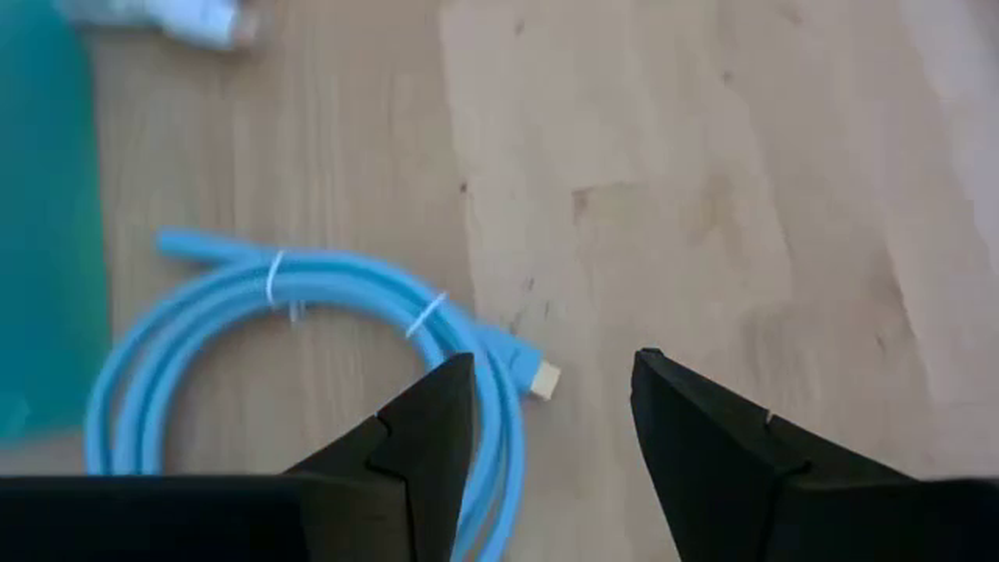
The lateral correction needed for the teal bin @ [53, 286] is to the left.
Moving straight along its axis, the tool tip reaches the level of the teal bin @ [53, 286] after 3.3 inches.
